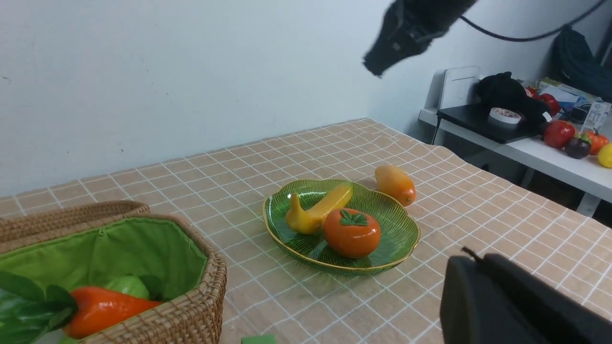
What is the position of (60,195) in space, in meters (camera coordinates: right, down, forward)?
(-0.417, 0.031, 0.725)

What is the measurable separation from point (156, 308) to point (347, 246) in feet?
1.070

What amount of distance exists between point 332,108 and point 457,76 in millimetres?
569

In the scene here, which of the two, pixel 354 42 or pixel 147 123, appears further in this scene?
pixel 354 42

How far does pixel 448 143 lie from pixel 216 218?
1.045m

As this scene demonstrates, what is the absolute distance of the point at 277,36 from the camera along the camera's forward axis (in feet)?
2.996

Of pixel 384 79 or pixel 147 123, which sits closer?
pixel 147 123

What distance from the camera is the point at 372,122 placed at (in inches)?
52.05

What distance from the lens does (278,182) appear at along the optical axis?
34.61 inches

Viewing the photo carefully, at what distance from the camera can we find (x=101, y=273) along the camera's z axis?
46.8cm

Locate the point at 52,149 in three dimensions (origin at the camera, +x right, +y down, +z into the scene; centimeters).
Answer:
(-42.6, -4.6, 72.0)

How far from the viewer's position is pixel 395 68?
1283mm

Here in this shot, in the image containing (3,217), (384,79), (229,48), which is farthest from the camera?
(384,79)

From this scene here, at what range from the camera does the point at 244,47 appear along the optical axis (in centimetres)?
87.2

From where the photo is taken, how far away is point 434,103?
151.6cm

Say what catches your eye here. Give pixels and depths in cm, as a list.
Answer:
- side counter (530, 147): 131.4 cm
- black tray (483, 125): 140.0 cm

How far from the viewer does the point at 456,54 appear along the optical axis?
1463mm

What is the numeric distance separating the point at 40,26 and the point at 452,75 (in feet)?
3.978
